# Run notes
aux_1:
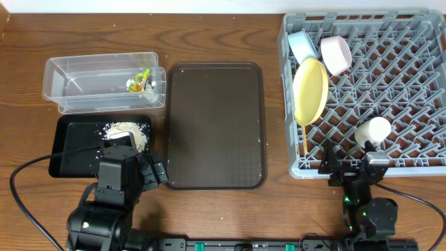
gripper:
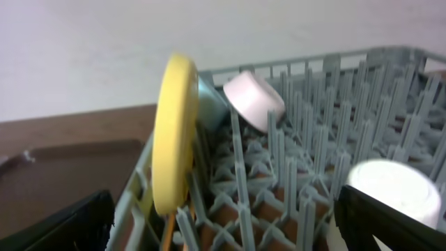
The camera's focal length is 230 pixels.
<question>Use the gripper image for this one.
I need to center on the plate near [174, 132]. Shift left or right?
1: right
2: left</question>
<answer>2</answer>
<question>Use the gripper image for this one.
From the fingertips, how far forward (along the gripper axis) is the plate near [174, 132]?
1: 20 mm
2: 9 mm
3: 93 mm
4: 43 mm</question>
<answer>3</answer>
